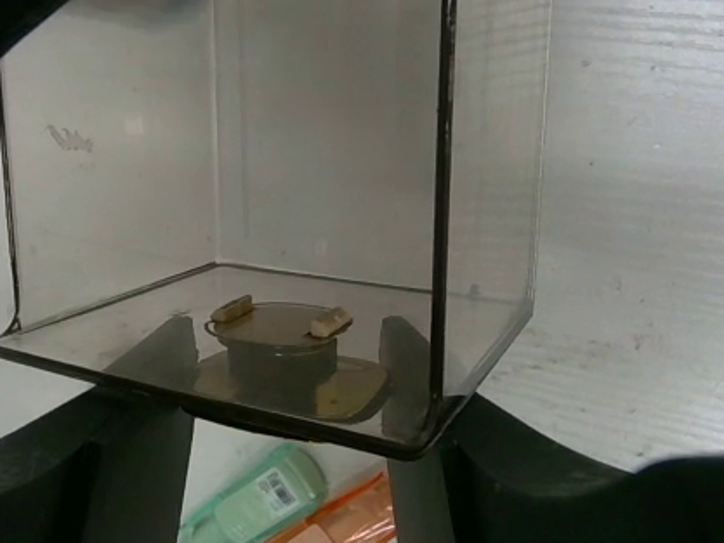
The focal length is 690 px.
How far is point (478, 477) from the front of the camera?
7.2cm

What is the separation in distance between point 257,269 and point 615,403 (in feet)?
0.43

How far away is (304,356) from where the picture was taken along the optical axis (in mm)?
121

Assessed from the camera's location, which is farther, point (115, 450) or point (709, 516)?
point (115, 450)

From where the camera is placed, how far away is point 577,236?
0.694 ft

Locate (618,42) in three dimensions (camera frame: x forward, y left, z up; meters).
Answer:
(0.196, -0.072, 0.065)

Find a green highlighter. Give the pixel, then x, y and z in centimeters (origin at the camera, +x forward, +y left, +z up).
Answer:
(250, 509), at (26.8, 4.4, -9.3)

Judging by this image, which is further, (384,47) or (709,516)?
(384,47)

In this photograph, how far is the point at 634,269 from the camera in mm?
207

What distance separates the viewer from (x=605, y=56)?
0.650 ft

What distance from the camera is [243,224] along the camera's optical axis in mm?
260

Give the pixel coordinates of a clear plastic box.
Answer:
[329, 91]

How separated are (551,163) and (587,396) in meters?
0.07

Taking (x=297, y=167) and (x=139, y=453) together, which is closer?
(x=139, y=453)

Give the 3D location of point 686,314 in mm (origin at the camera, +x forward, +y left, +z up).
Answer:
(204, -93, -12)

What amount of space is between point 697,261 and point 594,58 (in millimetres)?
65

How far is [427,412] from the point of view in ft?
0.32

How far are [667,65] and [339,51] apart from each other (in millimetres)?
100

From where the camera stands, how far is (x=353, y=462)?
10.25 inches
